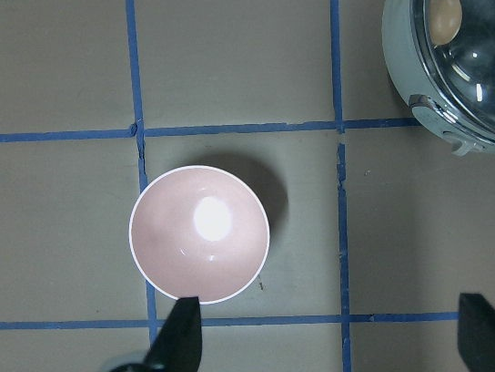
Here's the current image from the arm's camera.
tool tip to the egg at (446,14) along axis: 27.4 centimetres
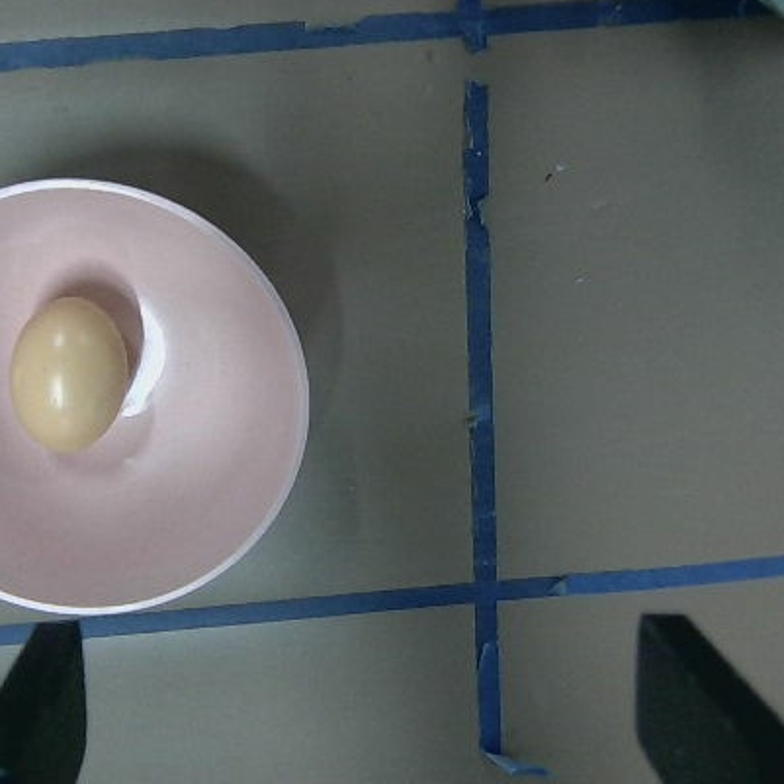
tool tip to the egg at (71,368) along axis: 16.6 centimetres
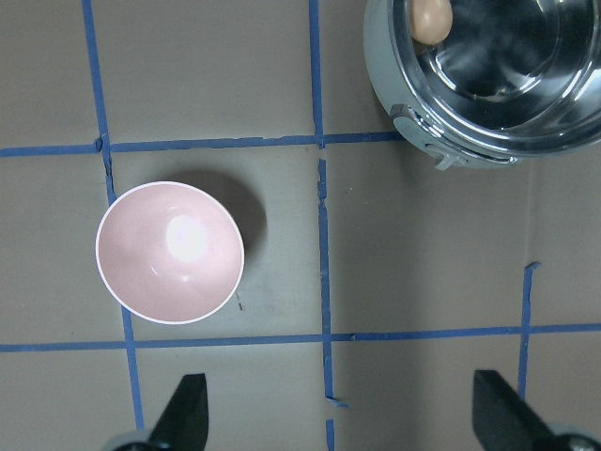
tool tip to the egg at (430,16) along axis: 25.4 centimetres
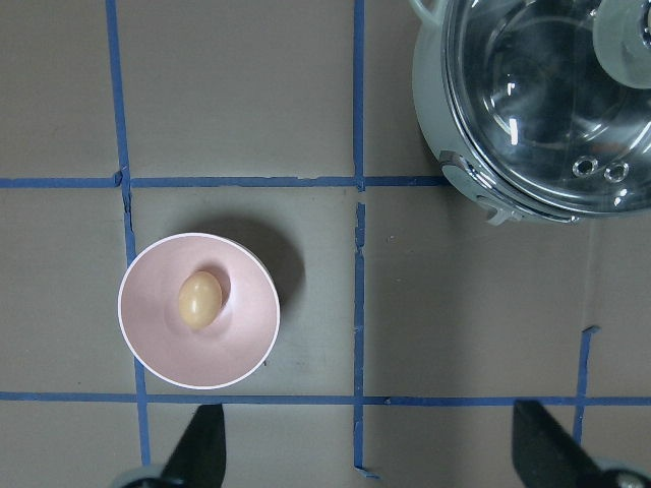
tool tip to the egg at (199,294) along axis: 29.7 centimetres
